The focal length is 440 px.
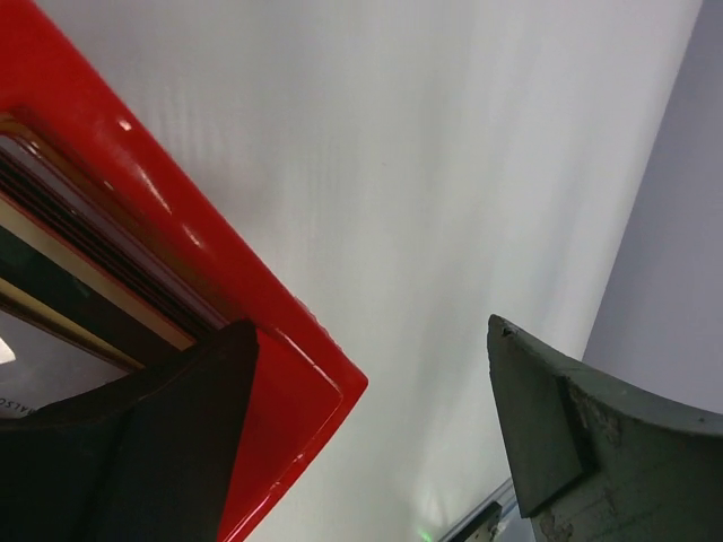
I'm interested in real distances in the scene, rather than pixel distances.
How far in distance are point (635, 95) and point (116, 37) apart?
40.7 cm

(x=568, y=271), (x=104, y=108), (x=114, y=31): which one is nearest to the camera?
(x=104, y=108)

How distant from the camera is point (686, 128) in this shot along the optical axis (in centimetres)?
47.2

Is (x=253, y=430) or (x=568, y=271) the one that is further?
(x=568, y=271)

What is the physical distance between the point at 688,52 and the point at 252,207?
0.487 m

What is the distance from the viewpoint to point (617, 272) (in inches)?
21.96

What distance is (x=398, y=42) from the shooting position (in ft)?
0.631

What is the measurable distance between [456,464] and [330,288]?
0.273 m

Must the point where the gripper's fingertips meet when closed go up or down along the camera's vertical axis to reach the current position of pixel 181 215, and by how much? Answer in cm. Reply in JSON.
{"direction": "up", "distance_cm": 3.3}

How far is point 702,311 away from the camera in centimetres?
50.0

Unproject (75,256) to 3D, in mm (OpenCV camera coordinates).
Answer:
(-70, -4, 105)

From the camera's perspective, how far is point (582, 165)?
0.360 m

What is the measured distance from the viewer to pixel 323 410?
145 millimetres

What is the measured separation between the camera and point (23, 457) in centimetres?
5.1

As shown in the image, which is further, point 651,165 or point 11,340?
point 651,165

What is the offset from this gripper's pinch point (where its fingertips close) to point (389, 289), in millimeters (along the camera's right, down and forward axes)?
(11, -9, 99)

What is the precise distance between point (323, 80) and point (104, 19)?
0.253ft

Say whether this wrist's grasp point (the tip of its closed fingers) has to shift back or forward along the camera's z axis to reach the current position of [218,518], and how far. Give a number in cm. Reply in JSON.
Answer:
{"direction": "back", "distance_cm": 3.6}

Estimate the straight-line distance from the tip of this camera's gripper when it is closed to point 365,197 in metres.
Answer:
0.083

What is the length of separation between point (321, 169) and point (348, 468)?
7.75 inches

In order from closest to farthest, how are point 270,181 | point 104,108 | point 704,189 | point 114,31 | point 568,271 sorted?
1. point 104,108
2. point 114,31
3. point 270,181
4. point 568,271
5. point 704,189

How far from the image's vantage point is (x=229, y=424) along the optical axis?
0.120 metres

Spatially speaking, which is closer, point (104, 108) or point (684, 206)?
point (104, 108)

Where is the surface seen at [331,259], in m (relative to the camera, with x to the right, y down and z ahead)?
(-0.017, -0.006, 0.211)

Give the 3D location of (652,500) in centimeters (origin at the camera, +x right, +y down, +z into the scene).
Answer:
(4.0, 3.2, 6.2)

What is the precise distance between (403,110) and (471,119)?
54mm

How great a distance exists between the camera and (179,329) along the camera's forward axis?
0.125 m
